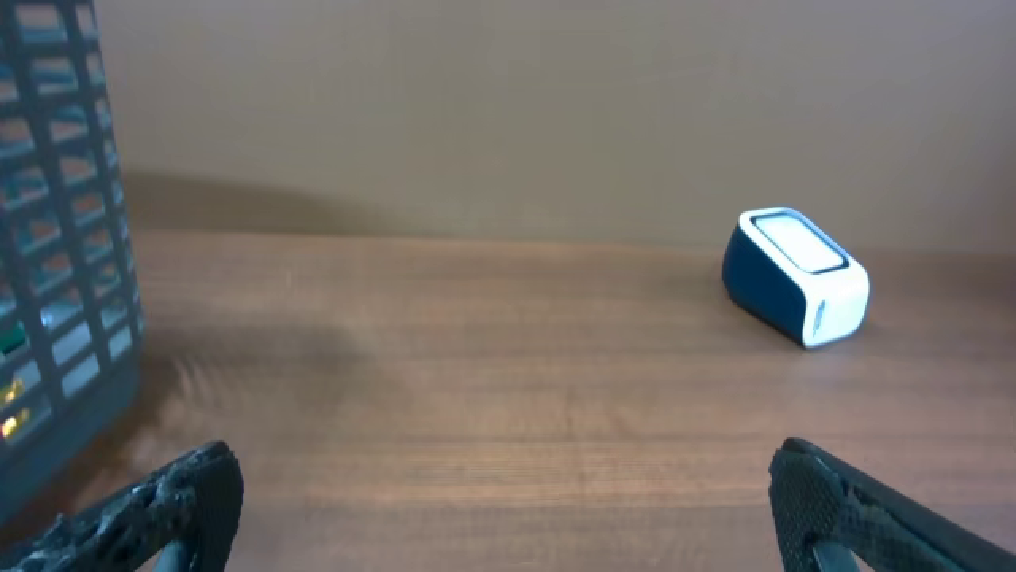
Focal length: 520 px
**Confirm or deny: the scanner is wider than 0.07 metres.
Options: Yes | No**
Yes

